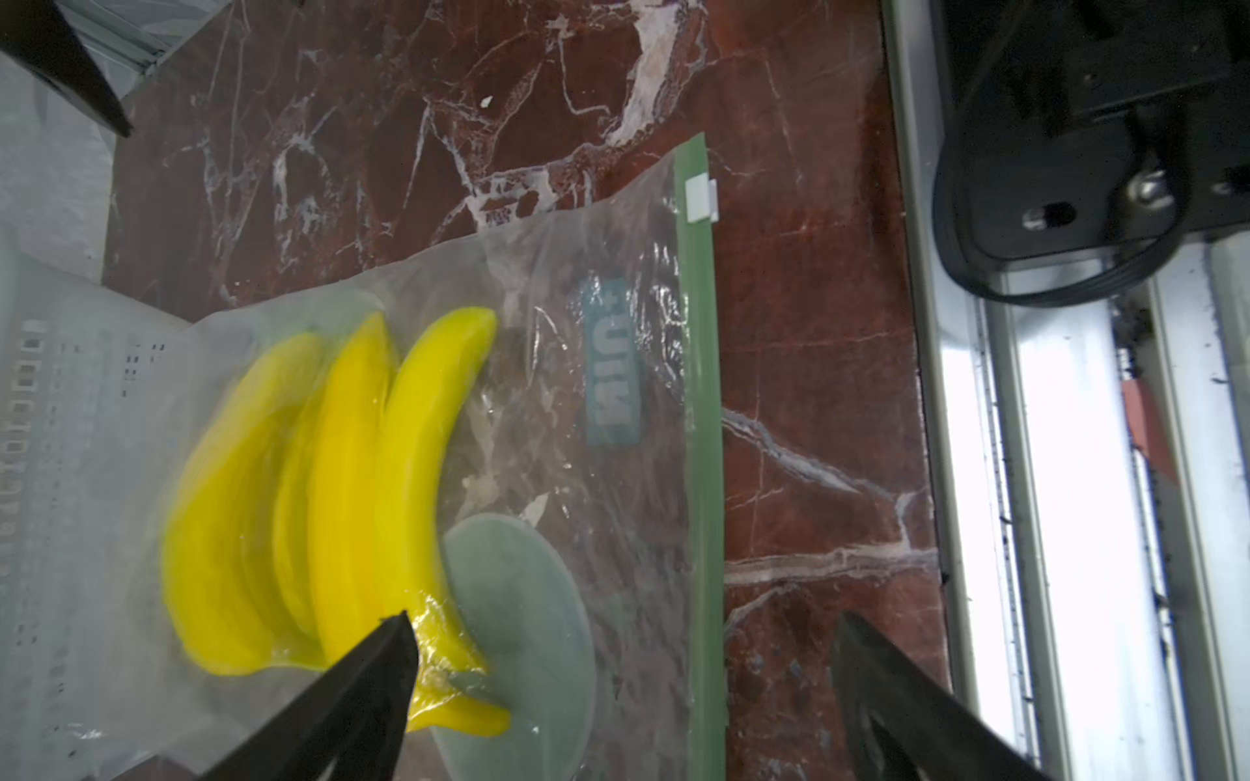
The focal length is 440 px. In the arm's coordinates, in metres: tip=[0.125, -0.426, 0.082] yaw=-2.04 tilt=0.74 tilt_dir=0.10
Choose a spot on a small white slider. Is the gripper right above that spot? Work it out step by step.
Small white slider: pixel (701, 196)
Going straight down, the gripper lands at: (706, 565)
Gap right in the picture ≈ 0.007 m
Gap up in the picture ≈ 0.119 m
Picture right, in the arm's axes = (cos(yaw), sin(yaw)) = (cos(-2.04), sin(-2.04)) = (-0.452, -0.892)
Picture up, in the arm's axes = (-sin(yaw), cos(yaw)) = (0.892, -0.452)
Move = gap right · picture right + gap up · picture up = 0.007 · (-0.452, -0.892) + 0.119 · (0.892, -0.452) = (0.103, -0.060) m
Goal = tip + move = (0.125, -0.426) + (0.103, -0.060) = (0.228, -0.486) m
Distance to move = √(0.103² + (-0.060)²) = 0.119 m
Lined up (within 0.02 m)? 0.119 ≥ 0.02, so no
